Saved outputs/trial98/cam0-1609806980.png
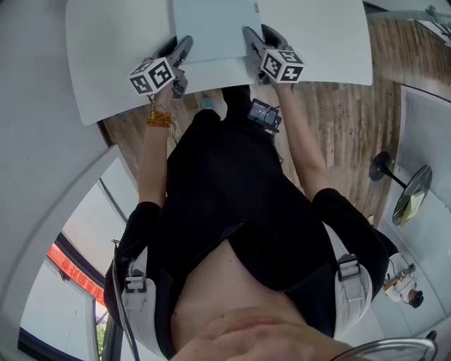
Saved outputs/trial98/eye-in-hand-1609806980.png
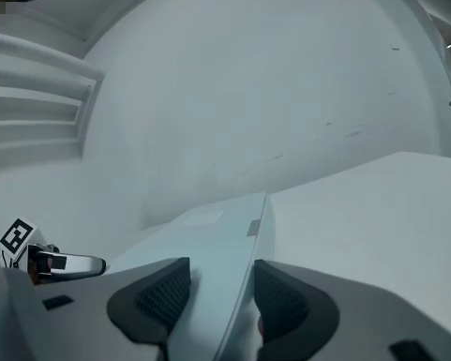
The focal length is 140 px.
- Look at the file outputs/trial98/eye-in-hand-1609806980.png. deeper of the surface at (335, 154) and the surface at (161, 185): the surface at (161, 185)
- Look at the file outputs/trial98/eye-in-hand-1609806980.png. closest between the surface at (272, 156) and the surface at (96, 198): the surface at (272, 156)
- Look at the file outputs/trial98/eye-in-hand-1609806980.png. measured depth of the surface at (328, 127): 545 millimetres
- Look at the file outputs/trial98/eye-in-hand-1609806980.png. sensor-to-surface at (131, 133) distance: 710 millimetres
